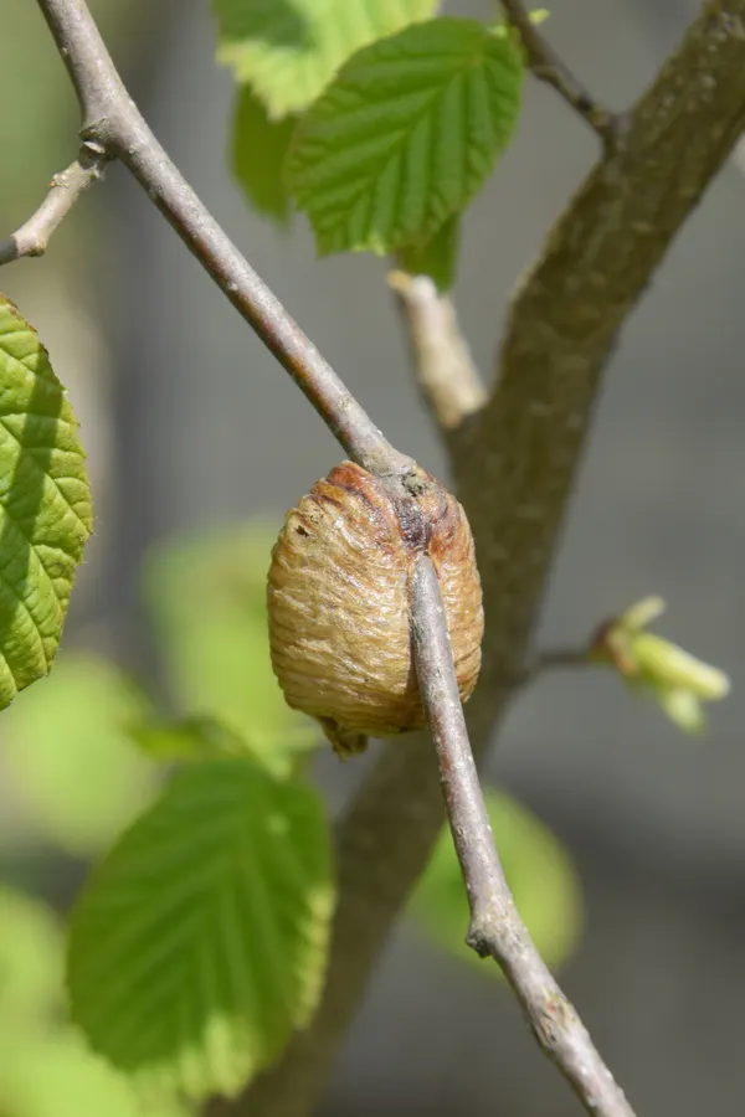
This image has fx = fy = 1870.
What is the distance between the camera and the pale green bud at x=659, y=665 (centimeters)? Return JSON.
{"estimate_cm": 24.1}
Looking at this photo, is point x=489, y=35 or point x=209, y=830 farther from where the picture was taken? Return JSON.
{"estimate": "point x=209, y=830"}
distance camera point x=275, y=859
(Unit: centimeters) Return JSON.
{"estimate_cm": 24.3}
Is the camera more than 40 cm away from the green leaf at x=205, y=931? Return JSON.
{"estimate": false}
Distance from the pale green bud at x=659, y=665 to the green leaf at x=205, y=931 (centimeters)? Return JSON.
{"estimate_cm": 6.8}
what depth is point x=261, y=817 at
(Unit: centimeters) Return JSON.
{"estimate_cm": 24.4}
